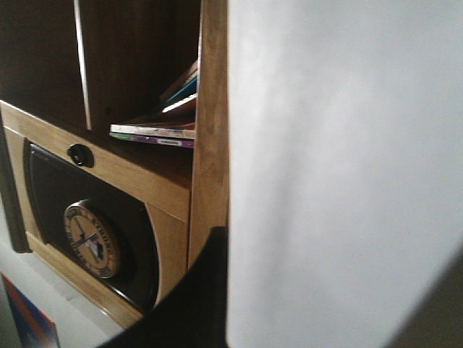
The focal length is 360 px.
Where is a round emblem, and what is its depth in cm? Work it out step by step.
Pixel: (94, 243)
Opposite edges: (69, 206), (115, 274)
Apparent size = √((115 − 69)² + (274 − 206)²) = 82 px
Real size ≈ 14.9 cm
Distance from the camera = focal length × real size ÷ apparent size = 360 × 14.9 ÷ 82 = 65.4 cm
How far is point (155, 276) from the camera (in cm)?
58.1
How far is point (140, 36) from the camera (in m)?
0.601
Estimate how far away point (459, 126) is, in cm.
6.7
